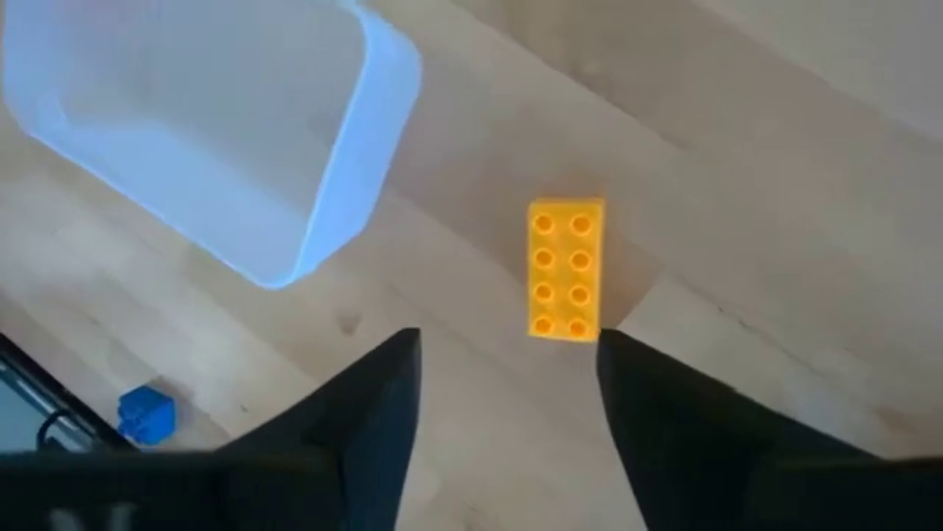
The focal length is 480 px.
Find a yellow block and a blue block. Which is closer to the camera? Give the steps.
Yellow block: pixel (565, 220), depth ~ 21.5 cm
Blue block: pixel (145, 406), depth ~ 35.8 cm
Depths: 21.5 < 35.8
Closer: yellow block
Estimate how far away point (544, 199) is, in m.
0.236
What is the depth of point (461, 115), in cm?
23.7
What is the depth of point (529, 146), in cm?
23.0
